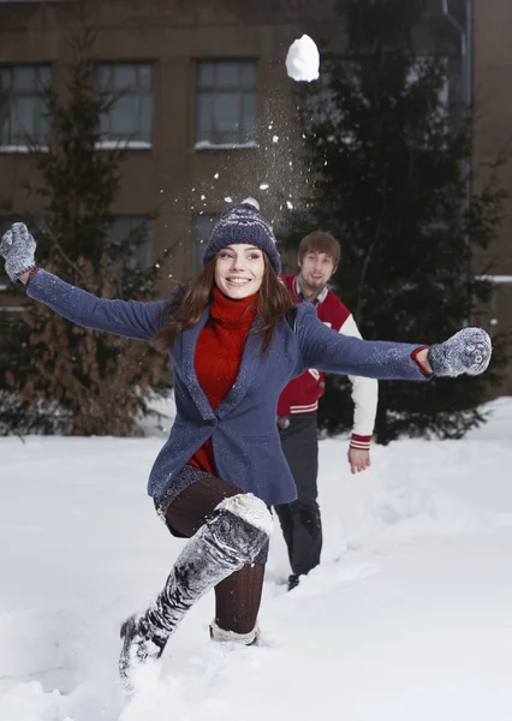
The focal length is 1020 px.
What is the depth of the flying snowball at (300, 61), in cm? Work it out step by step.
Edges: (304, 34), (304, 81)
Physical size ~ 34.2 cm
Apparent size = 81 - 34 = 47 px
Depth = focal length * physical size / apparent size = 1020 * 34.2 / 47 = 742.2 cm
